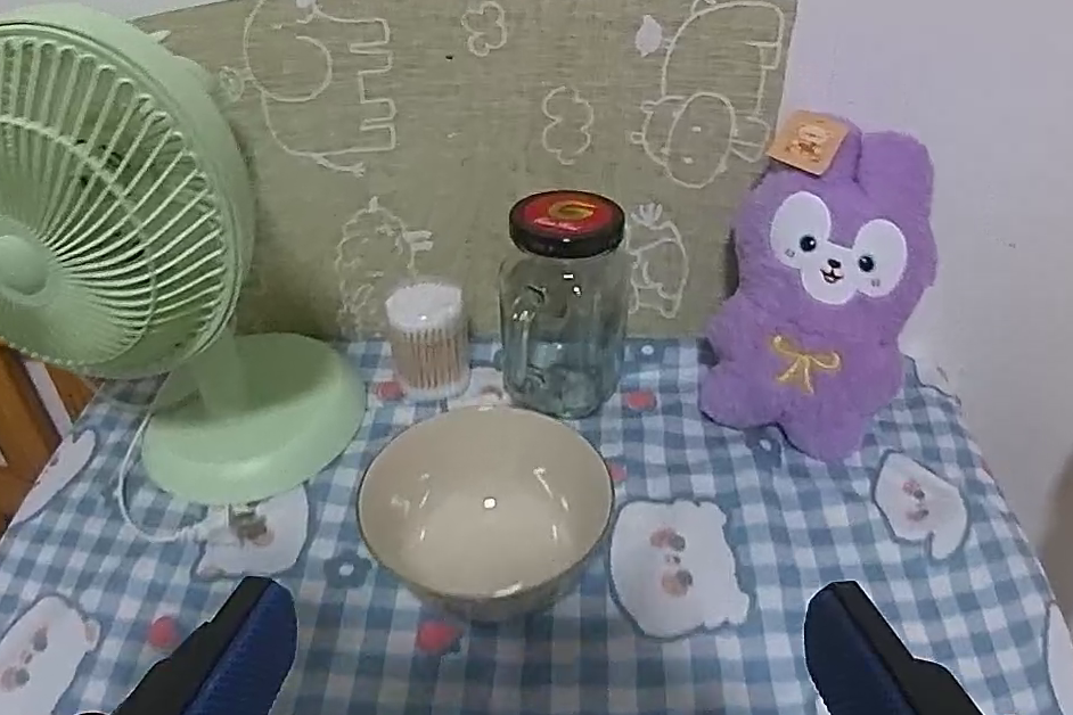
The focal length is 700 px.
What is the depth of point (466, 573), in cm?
35.7
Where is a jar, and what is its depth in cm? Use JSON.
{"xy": [564, 286], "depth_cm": 41.8}
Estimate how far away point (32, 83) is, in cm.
20.9
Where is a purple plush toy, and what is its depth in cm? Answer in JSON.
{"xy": [836, 254], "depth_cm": 40.2}
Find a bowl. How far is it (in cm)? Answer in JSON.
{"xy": [482, 507], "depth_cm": 38.2}
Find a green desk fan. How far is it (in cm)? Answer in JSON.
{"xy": [76, 178], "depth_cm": 23.0}
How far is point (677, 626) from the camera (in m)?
0.356
